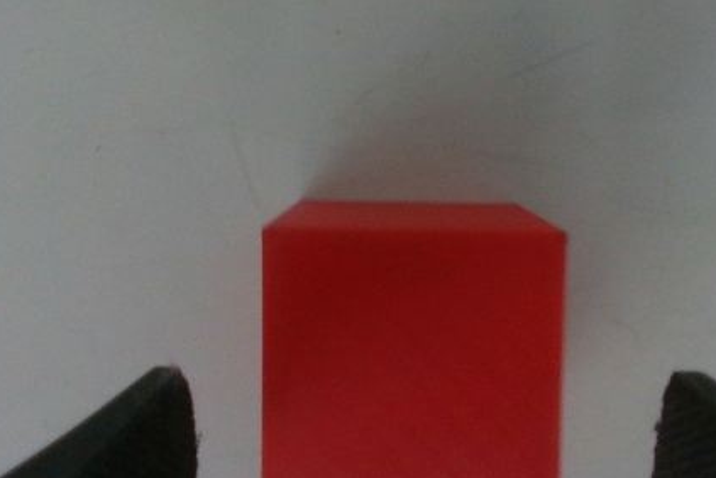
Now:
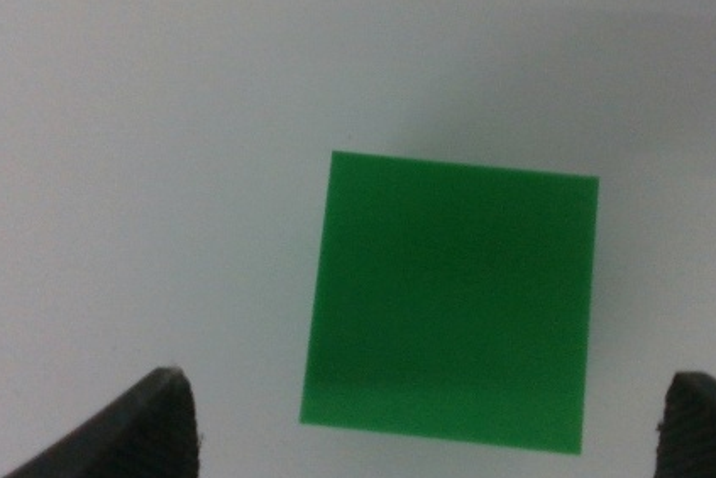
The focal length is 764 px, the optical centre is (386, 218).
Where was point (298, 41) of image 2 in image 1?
out of view
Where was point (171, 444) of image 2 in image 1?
on the gripper
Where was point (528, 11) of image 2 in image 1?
out of view
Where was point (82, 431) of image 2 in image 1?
on the gripper
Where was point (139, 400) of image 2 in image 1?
on the gripper
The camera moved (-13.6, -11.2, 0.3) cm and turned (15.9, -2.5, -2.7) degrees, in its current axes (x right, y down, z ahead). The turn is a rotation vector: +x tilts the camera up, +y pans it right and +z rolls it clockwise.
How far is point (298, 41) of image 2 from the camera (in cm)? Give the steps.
Same point in image 1: out of view, so can't triangulate
Estimated depth ≈ 19.1 cm
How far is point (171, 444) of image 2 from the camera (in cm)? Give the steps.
Same point in image 1: it moves with the camera, so can't triangulate
Estimated depth ≈ 10.7 cm
